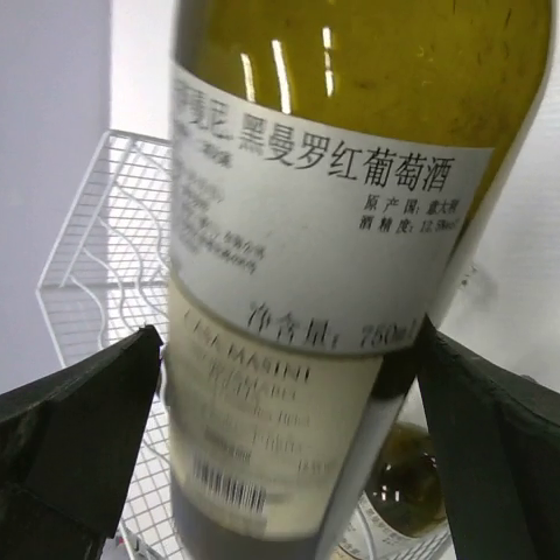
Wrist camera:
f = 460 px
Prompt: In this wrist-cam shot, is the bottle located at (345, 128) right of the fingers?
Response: yes

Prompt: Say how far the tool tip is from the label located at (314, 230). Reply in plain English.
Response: Straight-line range from the fingertips to the label located at (314, 230): 7.8 cm.

